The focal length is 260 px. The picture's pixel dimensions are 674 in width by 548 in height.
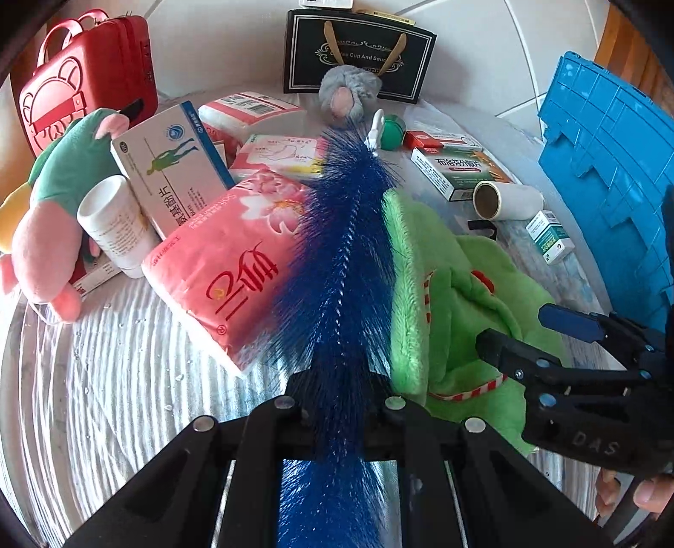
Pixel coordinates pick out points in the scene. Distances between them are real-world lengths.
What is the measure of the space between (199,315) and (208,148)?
0.133 metres

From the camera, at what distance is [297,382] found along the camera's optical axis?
8.2cm

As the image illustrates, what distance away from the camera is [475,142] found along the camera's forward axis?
35.1 cm

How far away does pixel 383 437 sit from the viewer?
2.52 inches

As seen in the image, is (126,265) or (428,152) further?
(428,152)

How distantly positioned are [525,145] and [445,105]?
0.237 meters

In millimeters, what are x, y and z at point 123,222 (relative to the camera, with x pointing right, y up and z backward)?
(-143, 36, -130)

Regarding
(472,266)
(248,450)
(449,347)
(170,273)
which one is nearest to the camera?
(248,450)

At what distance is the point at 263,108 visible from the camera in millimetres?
243

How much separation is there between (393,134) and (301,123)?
0.113m

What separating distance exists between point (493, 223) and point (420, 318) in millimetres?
241

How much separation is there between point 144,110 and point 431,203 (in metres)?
0.444

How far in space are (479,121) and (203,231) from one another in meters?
0.660

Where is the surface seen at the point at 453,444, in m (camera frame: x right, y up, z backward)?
(0.035, -0.050, -0.060)

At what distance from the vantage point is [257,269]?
122 millimetres

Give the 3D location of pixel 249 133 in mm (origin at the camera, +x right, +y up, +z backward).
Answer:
(-89, 144, -228)

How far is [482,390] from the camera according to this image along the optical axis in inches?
5.22

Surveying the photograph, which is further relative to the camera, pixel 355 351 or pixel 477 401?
pixel 477 401

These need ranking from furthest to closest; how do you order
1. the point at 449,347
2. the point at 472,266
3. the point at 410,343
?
the point at 472,266
the point at 449,347
the point at 410,343

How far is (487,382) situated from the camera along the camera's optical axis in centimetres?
13.5

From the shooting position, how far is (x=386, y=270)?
0.109m

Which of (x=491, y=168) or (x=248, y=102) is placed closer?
(x=248, y=102)

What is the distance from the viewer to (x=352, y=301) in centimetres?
10.4
